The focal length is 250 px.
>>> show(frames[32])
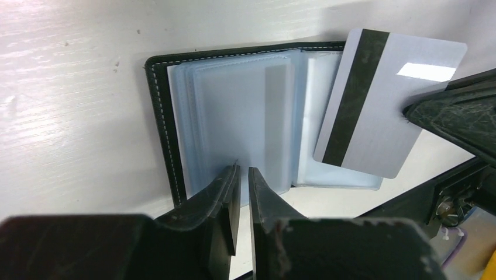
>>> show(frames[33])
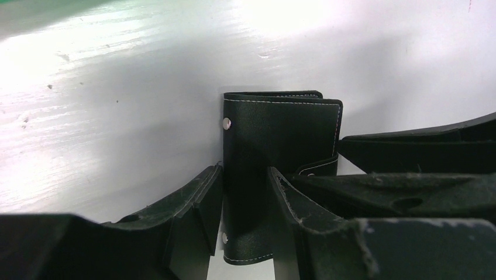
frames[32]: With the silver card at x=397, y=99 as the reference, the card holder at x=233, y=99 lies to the left in the picture.
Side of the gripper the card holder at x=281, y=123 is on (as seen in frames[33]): right
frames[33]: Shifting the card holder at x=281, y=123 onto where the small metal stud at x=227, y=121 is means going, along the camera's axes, 0.031 m left, 0.001 m up and 0.005 m back.
